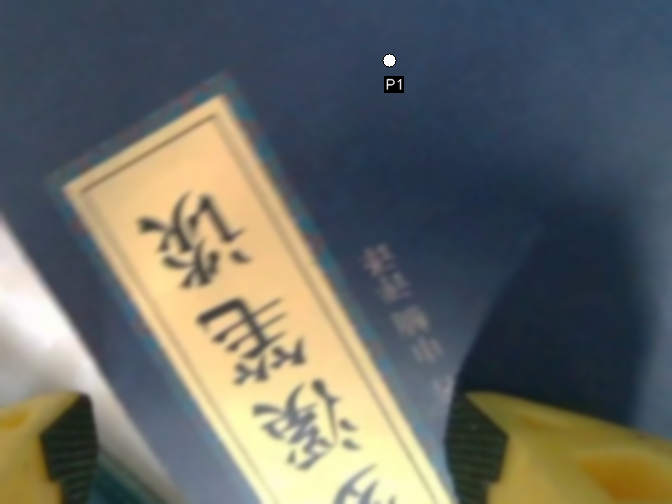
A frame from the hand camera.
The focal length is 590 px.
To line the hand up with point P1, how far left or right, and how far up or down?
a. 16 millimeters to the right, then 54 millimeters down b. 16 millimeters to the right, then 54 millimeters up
b

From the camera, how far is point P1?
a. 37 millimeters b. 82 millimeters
b

